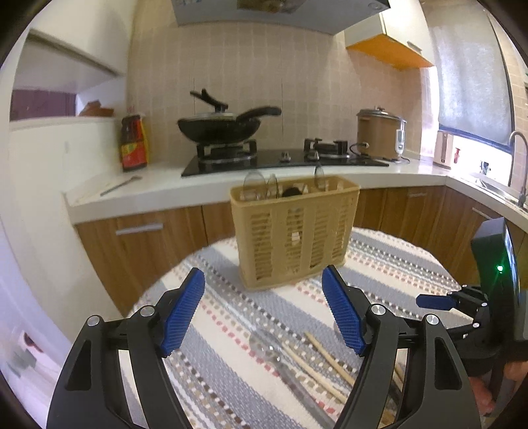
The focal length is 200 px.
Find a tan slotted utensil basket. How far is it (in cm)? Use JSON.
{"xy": [294, 231], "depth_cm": 26.2}
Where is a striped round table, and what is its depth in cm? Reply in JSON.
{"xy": [396, 264], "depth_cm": 31.8}
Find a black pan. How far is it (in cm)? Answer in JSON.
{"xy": [221, 127], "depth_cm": 56.8}
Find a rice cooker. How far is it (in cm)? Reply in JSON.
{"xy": [379, 137], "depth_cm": 80.1}
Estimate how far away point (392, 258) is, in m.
0.33
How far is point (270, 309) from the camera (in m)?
0.26
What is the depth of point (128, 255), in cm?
46.7
